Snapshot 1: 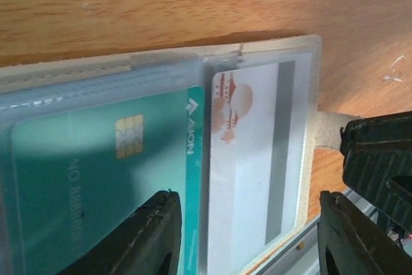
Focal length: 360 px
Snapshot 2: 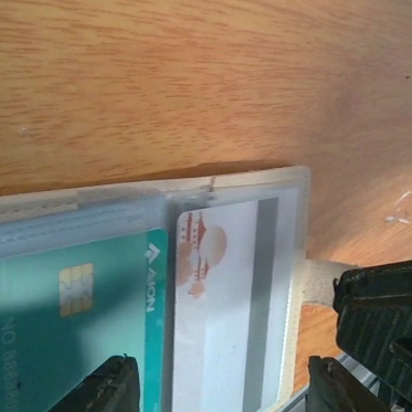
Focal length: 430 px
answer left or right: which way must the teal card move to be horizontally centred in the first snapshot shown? right
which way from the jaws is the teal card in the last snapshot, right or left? left
